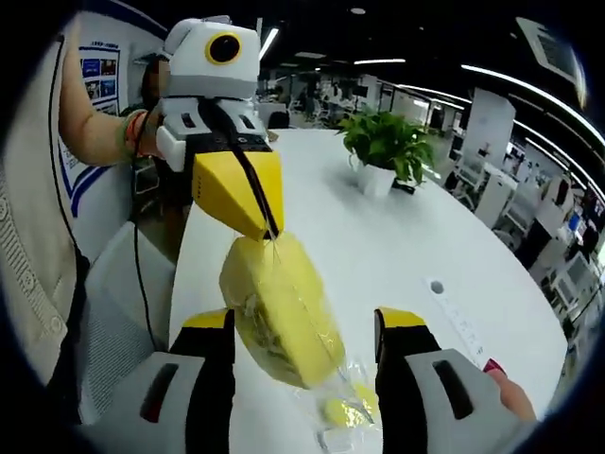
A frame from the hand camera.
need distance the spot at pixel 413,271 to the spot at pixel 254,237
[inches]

Roughly 18.9 in.

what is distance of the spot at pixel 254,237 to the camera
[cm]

Looks like 8.3 cm.

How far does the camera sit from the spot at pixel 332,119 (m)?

Maybe 5.103 m.

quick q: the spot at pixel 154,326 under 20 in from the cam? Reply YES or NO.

YES

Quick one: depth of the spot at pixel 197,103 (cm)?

About 11.7 cm from the camera.

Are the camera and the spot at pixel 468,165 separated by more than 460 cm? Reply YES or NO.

NO

